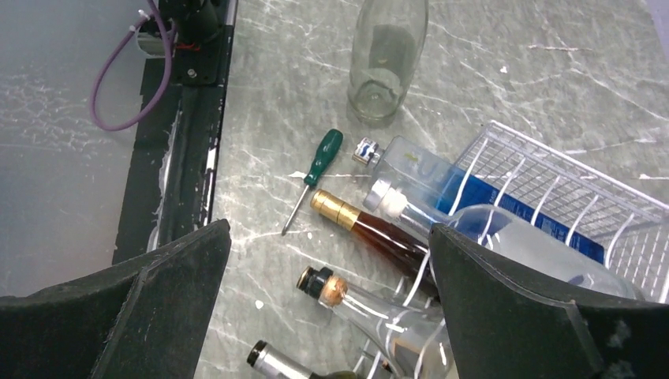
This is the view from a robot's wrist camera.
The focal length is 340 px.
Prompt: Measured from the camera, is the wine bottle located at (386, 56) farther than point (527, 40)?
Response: No.

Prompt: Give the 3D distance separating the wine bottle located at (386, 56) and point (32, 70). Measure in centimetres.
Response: 54.9 centimetres.

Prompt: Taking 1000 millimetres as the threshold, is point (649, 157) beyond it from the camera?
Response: No.

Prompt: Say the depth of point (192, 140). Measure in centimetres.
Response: 49.4 centimetres.

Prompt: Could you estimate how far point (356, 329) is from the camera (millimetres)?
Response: 422 millimetres.

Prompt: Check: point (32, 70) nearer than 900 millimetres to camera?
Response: Yes.

